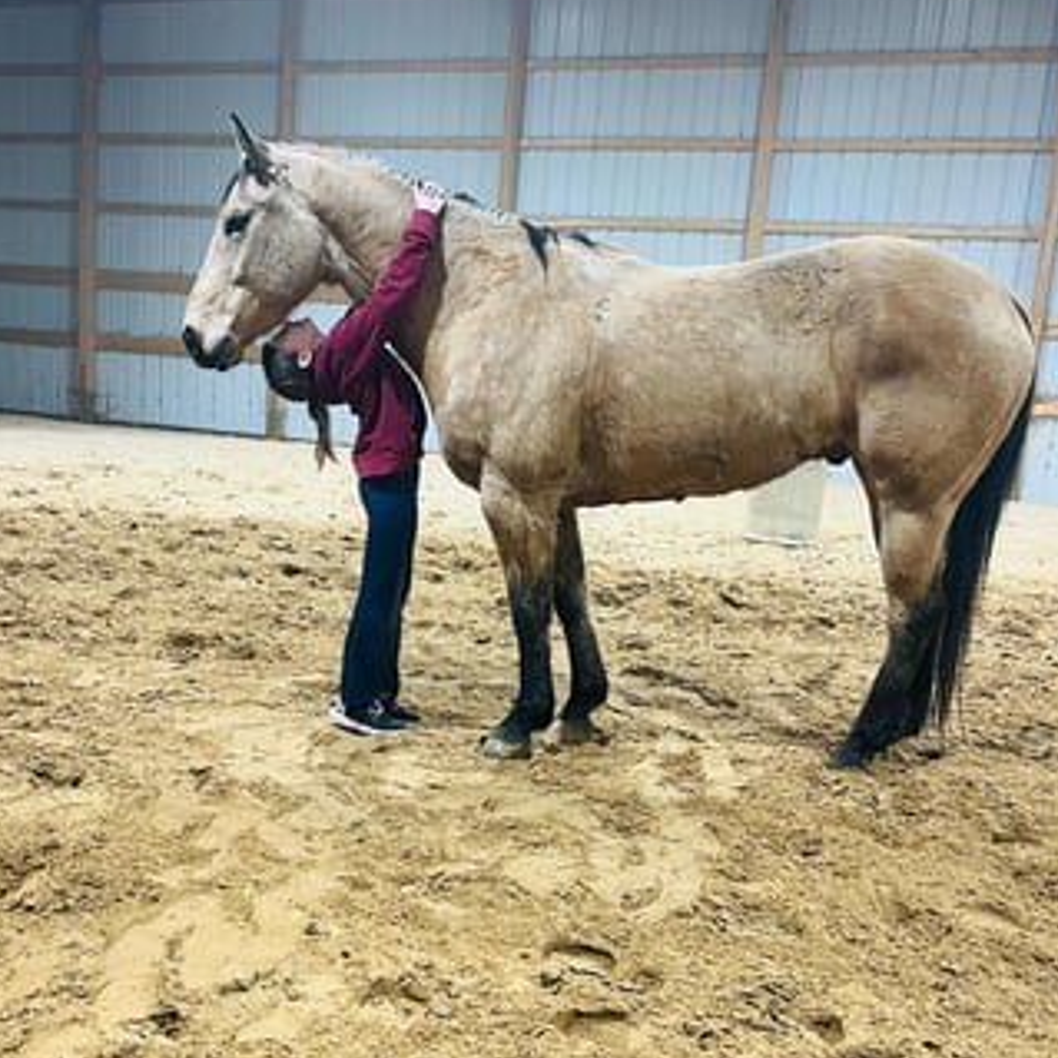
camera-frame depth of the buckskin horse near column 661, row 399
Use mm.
Looking through the camera, the buckskin horse near column 661, row 399 is about 4071 mm away.
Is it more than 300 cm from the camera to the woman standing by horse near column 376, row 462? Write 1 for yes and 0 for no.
1
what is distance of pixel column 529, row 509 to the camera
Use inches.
Along the camera's viewing axis, pixel column 529, row 509 is 164.8 in out.
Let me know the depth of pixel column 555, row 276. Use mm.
The camera is separated from pixel column 555, row 276 by 4173 mm.
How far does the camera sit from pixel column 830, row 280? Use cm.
The distance between the lens and pixel column 830, row 280 is 399.8 cm.
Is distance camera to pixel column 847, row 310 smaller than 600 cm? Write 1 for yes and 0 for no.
1
